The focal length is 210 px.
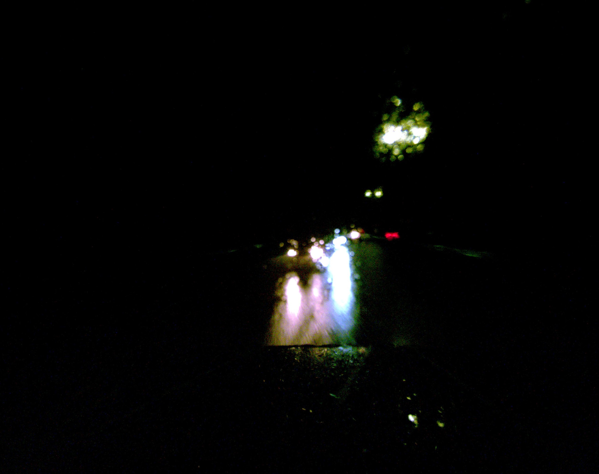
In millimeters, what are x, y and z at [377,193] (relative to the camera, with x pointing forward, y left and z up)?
(46975, -17122, 10132)

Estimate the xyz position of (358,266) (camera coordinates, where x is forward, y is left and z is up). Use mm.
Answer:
(10257, -2821, -1302)

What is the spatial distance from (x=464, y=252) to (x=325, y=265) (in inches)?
227

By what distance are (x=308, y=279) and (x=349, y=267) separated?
2.07m

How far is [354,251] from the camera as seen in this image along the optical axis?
60.4ft

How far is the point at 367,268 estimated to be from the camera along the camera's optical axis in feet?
31.5

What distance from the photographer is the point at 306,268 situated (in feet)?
32.7

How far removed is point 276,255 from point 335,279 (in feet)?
33.6

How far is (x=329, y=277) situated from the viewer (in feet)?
26.5

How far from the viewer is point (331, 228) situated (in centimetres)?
6527

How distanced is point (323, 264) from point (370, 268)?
7.11ft

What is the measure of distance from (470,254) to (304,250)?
21.4 feet

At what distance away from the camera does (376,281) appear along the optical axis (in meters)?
6.98

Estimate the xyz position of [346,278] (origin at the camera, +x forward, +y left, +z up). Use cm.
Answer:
(774, -170, -142)

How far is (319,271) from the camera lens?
935cm

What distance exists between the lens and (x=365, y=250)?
18.5m

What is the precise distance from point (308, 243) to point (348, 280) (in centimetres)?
312

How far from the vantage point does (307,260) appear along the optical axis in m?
9.48
